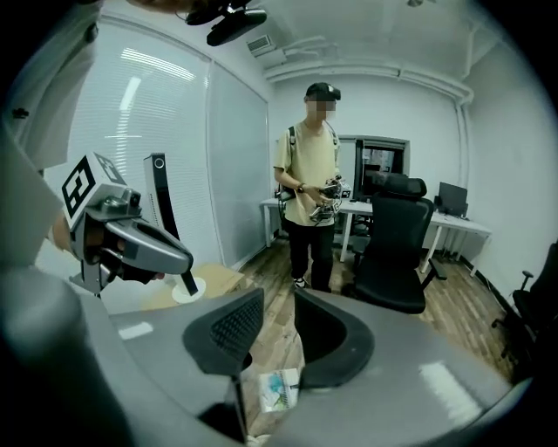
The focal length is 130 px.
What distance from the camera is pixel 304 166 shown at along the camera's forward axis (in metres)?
0.830

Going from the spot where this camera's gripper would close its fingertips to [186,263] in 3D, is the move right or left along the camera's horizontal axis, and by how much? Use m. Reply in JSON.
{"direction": "left", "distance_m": 0.100}

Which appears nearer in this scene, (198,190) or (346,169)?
(198,190)

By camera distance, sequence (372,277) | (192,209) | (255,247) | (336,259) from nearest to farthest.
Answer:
(372,277) → (192,209) → (336,259) → (255,247)

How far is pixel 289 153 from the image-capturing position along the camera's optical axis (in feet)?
2.696

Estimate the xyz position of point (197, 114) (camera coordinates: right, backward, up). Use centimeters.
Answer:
(-69.2, -83.6, 94.1)

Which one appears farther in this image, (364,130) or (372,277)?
(364,130)

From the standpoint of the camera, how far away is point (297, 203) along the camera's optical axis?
935 millimetres

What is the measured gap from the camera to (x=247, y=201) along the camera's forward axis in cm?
168.1

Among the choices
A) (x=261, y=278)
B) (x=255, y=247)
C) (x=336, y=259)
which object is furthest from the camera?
(x=255, y=247)

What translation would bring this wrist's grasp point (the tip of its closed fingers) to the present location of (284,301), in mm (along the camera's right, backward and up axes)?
(71, -1053, -687)

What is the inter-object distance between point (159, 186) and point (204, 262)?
0.832 meters

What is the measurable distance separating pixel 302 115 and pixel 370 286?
2.543 metres

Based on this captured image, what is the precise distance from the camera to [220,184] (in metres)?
1.238

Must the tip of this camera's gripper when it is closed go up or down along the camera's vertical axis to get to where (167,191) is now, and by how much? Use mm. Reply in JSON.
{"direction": "up", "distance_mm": 225}

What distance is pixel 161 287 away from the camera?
0.759 meters

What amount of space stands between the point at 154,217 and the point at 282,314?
118.7cm

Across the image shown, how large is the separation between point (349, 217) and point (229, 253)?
4.887 feet

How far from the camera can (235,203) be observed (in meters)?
1.495

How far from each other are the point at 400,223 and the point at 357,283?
61.5cm

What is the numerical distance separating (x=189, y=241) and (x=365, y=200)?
2.332 metres

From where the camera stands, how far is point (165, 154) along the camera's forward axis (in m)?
0.703

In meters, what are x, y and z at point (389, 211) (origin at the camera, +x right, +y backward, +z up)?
(0.919, -0.901, 0.104)

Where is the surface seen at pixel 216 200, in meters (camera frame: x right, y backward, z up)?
(-0.605, -1.224, 0.236)

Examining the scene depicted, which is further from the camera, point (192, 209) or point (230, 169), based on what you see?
point (230, 169)

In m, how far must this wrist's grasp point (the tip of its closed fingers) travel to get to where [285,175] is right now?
0.834

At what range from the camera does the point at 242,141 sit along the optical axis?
1428mm
